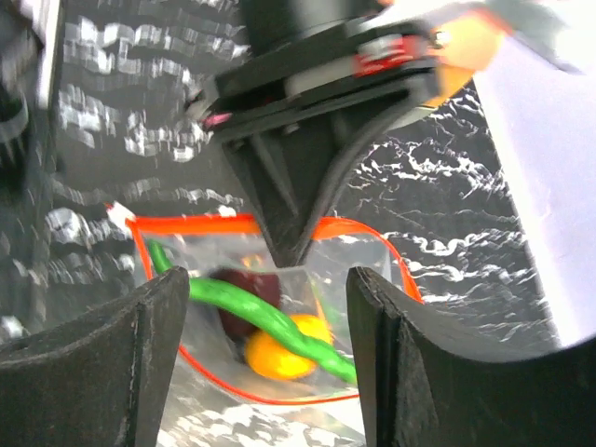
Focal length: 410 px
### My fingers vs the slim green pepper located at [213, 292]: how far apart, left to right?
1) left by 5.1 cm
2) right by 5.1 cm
1

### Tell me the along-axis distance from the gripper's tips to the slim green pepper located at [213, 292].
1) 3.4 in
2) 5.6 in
1

